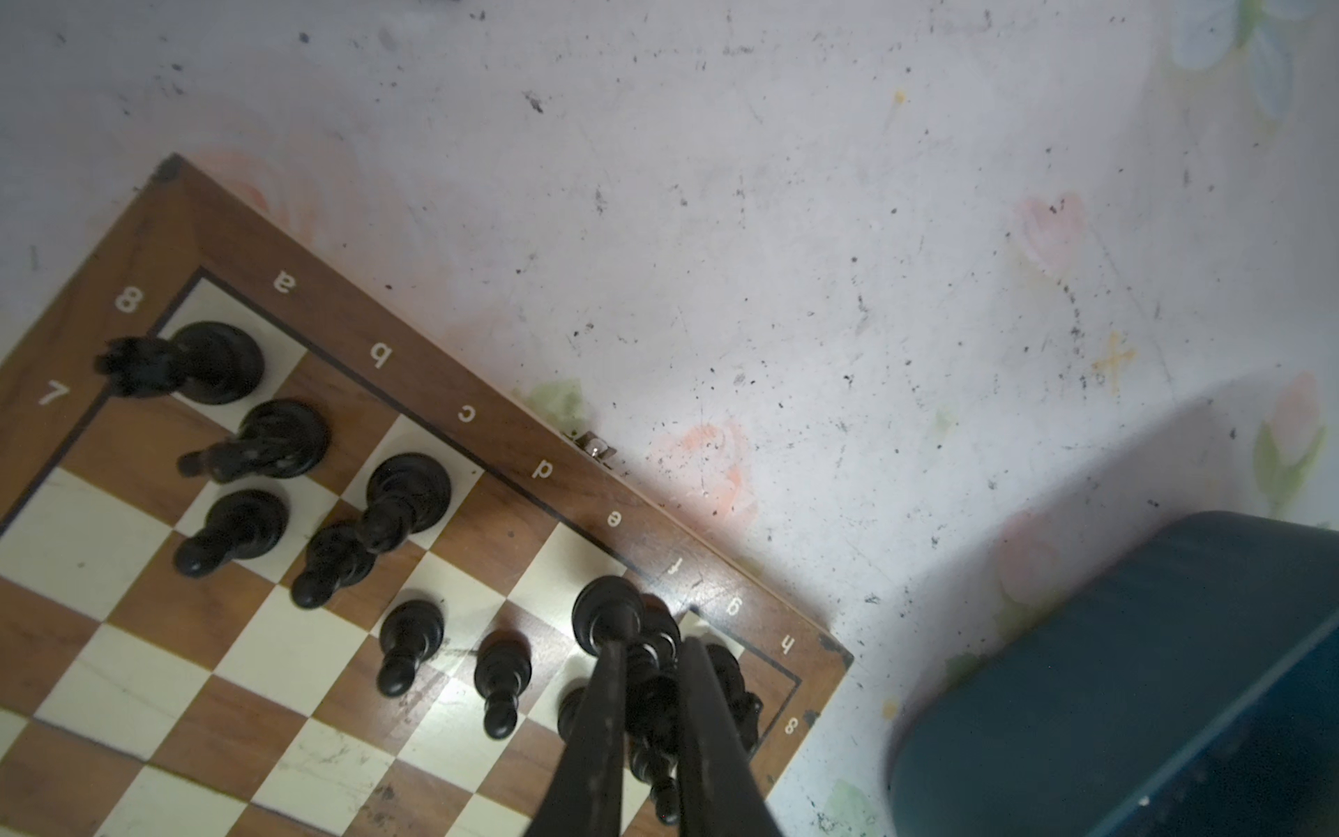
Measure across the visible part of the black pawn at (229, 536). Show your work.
True size ≈ 1.4 cm
Endpoints: (217, 500), (238, 559)
Apparent size = √((238 - 217)² + (559 - 500)²) = 63 px
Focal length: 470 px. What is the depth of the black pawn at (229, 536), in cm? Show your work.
Depth = focal length · true size / apparent size = 470 · 1.4 / 63 = 10.4 cm
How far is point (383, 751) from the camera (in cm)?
13.1
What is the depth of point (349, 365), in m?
0.119
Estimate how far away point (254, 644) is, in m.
0.120
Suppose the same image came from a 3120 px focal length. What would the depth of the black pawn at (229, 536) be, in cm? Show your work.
Depth = focal length · true size / apparent size = 3120 · 1.4 / 63 = 69.3 cm
